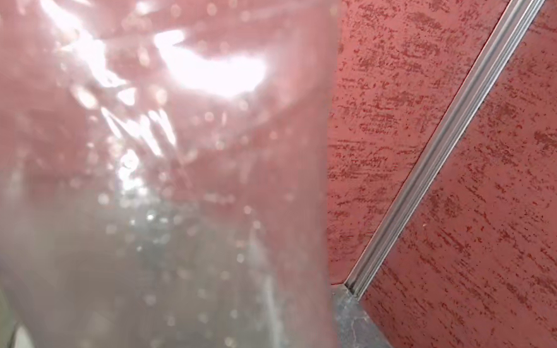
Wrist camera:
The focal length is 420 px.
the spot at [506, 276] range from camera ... 0.787 meters.
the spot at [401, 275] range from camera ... 0.944 meters.
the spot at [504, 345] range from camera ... 0.787 meters.
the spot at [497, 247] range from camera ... 0.799 meters.
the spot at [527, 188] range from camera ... 0.763 meters.
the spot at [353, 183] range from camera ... 0.806 meters.
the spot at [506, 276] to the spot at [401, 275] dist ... 0.208 meters.
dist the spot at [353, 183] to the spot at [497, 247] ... 0.266 meters.
